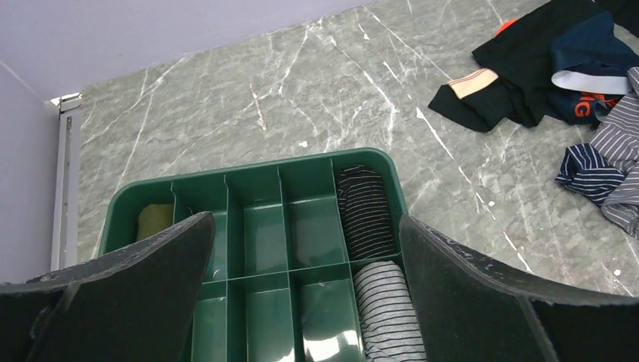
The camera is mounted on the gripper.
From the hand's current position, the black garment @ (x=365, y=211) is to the right.
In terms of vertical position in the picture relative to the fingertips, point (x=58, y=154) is further up.
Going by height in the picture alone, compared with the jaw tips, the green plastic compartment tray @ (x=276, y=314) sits lower.
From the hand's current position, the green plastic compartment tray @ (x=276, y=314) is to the left.
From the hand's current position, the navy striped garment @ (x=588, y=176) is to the right.
